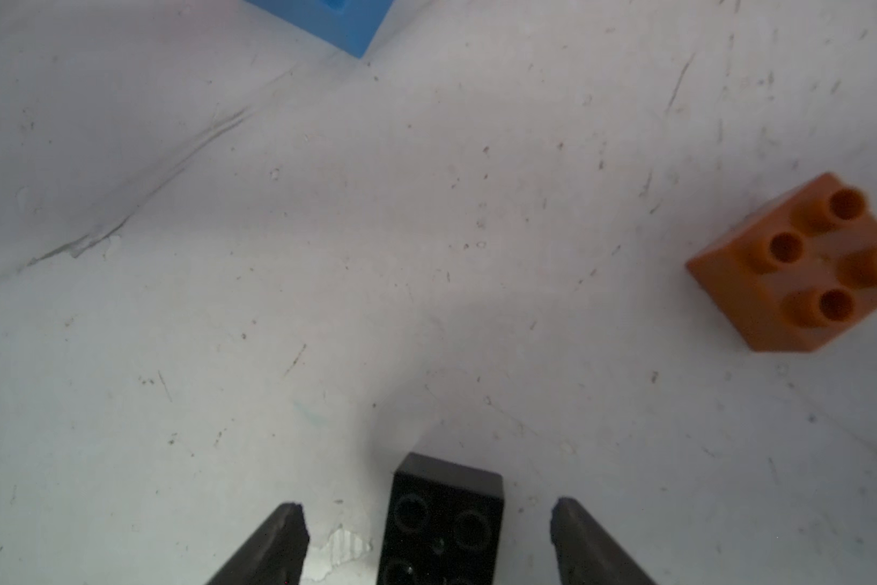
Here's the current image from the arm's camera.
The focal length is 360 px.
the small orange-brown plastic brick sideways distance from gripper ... right 3.8 inches
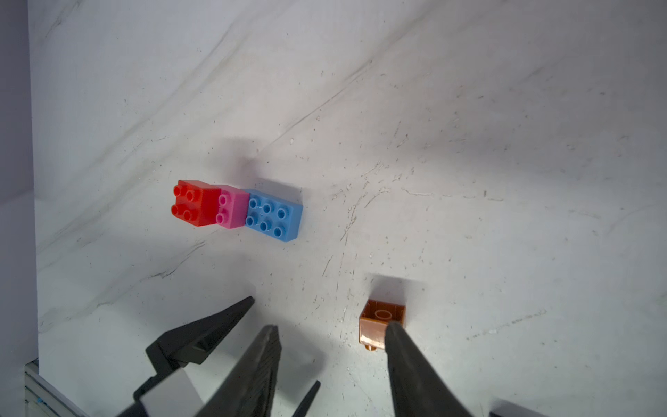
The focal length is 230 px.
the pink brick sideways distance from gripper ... left 3.4 inches
